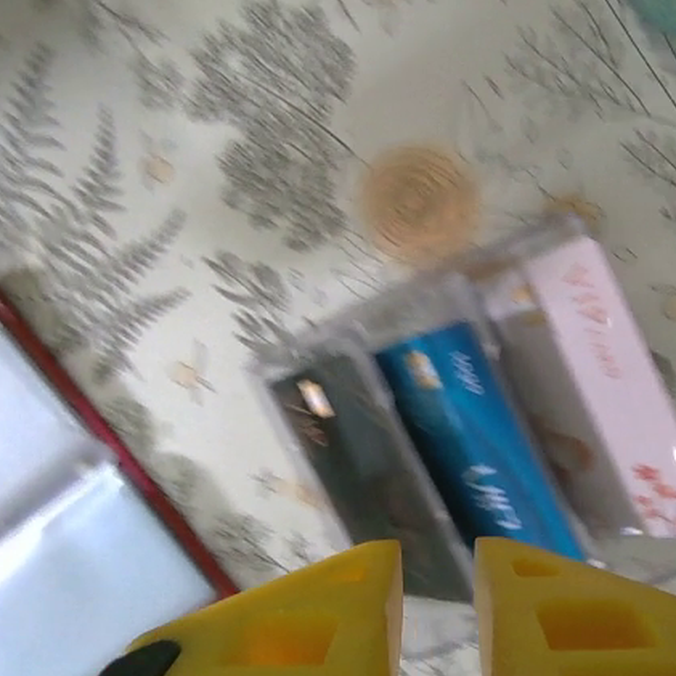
the pale pink card seen at <623, 403> along-axis offset from the jaw tips = 7 cm
forward end effector travel left to the dark card seen at <350, 464> = 9 cm
the blue card seen at <480, 447> left/right of gripper = right
